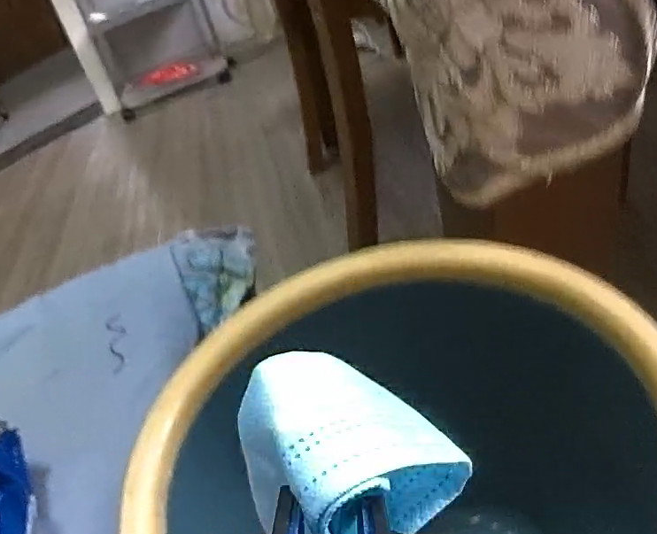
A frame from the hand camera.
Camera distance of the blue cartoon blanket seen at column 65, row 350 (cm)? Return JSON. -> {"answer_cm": 36.4}
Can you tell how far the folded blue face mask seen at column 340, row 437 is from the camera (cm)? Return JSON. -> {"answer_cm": 10.8}
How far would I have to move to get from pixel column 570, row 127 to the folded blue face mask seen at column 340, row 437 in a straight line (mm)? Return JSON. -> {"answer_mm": 194}
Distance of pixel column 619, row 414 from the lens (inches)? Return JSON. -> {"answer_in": 9.3}
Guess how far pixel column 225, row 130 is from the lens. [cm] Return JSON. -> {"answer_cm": 122.1}
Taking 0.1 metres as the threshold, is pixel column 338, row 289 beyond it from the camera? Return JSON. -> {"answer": true}
